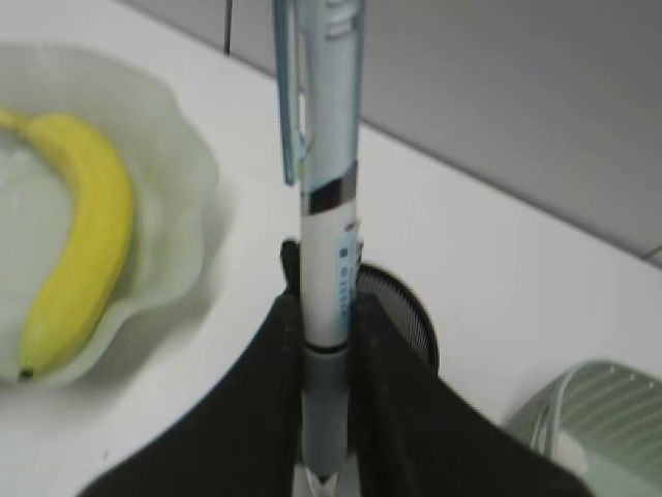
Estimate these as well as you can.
point x=629, y=413 depth estimate: 0.28 m
farther item, point x=175, y=383 vs the pale blue-grey pen at pixel x=323, y=207: point x=175, y=383
range point x=46, y=411 to the pale blue-grey pen at pixel x=323, y=207: 0.26 m
3D dist point x=503, y=378 to point x=558, y=192: 0.15 m
more distant of point x=154, y=136 / point x=46, y=411: point x=154, y=136
point x=232, y=321 camera range: 0.32 m
